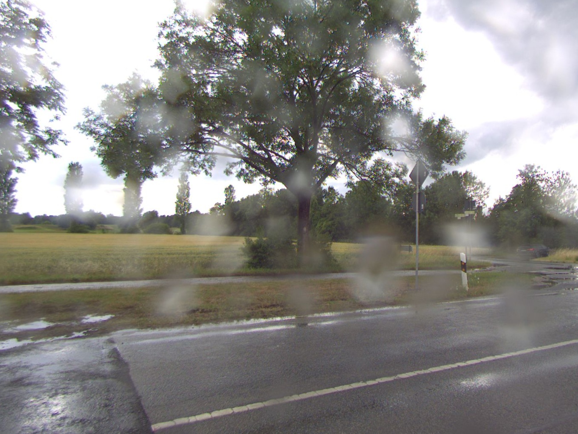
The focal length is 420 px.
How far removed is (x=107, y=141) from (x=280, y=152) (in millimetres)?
6416

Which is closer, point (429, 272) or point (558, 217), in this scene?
point (429, 272)

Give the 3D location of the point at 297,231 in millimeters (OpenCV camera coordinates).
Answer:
(404, 606, 18086)

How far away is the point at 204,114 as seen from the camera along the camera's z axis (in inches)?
552

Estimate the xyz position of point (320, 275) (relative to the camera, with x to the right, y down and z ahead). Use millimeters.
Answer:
(949, 1686, 12553)

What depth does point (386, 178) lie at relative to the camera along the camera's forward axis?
23179mm

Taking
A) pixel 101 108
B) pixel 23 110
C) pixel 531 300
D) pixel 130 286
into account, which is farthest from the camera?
pixel 101 108

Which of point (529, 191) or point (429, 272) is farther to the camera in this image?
point (529, 191)

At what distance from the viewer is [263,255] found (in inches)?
685

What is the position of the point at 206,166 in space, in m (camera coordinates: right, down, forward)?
(-4.42, -2.60, 22.90)

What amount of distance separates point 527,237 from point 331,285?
4691 centimetres

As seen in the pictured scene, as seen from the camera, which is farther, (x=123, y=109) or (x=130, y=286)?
(x=123, y=109)

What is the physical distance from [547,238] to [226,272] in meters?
49.1

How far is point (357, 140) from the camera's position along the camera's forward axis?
19292 mm

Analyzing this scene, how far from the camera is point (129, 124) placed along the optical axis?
1553cm

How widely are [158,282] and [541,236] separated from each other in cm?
5199

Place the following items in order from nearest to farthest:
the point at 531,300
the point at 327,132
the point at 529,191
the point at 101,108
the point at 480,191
the point at 531,300 → the point at 101,108 → the point at 327,132 → the point at 529,191 → the point at 480,191

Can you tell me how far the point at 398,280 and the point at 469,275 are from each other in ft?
7.75

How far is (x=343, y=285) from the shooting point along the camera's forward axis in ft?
36.2

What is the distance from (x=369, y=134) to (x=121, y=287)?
11264 millimetres

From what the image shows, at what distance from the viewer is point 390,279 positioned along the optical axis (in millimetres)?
12032

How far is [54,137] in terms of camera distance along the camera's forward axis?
1664cm

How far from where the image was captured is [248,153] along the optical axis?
54.4 ft
